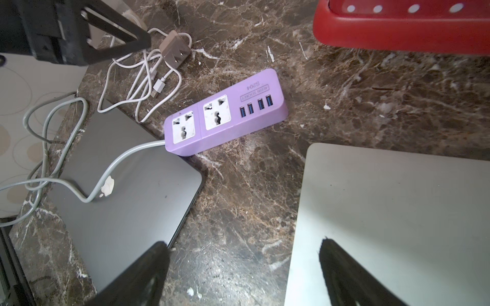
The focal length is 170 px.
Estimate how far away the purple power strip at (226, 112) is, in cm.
21.3
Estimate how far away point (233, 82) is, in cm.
24.5
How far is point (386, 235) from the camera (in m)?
0.136
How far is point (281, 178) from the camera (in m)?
0.190
